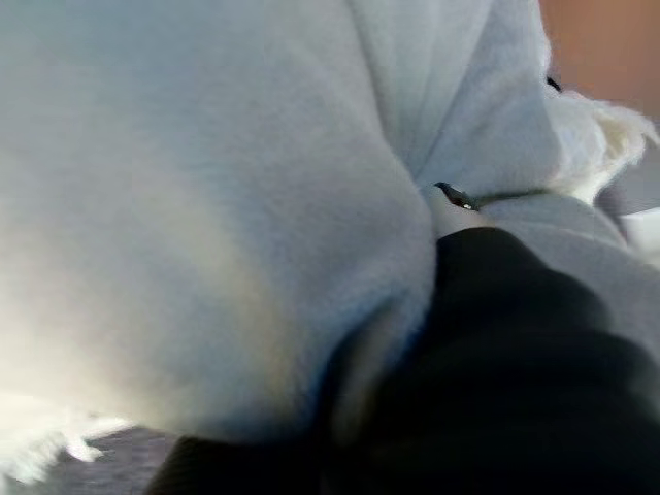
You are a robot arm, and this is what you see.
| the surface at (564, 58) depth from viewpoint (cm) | 73.2 |
